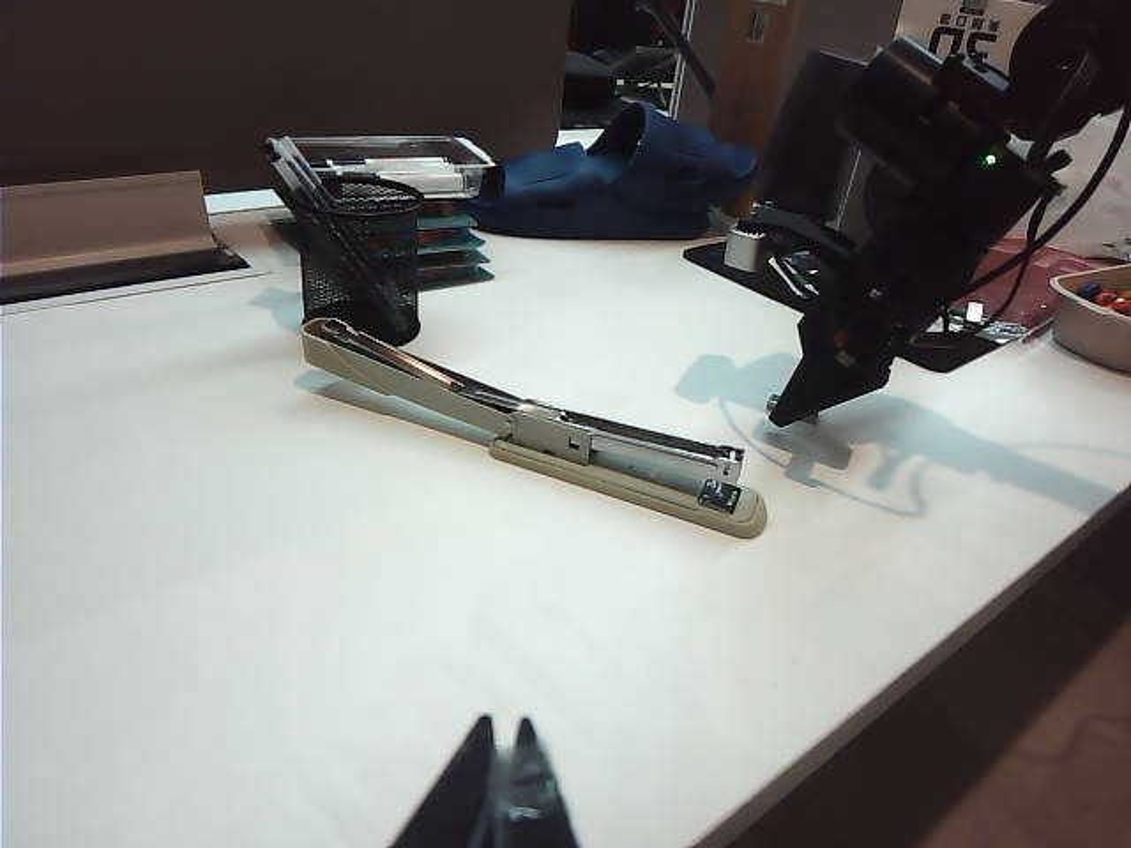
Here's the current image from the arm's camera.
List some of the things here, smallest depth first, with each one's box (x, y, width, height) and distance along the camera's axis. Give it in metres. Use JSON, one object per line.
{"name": "beige long-arm stapler", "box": [302, 318, 465, 221], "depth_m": 0.445}
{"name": "black mesh pen holder", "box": [286, 175, 136, 169], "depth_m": 0.549}
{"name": "clear plastic tray", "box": [293, 136, 202, 62], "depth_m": 0.714}

